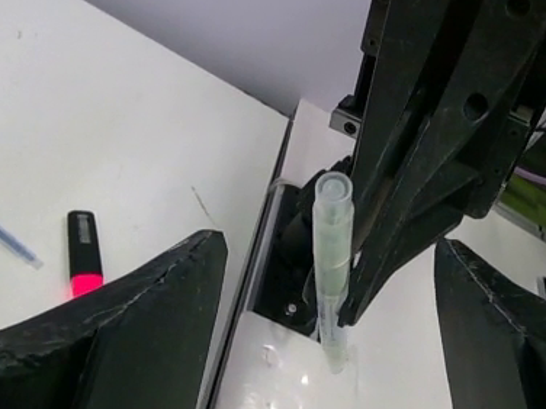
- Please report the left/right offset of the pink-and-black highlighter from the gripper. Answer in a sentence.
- The left/right displacement of the pink-and-black highlighter relative to the tool tip is 22.9 centimeters left.
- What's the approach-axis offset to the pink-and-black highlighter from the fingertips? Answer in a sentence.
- Ignoring sideways offset, the pink-and-black highlighter is ahead of the fingertips along the tool axis by 17.9 centimeters.
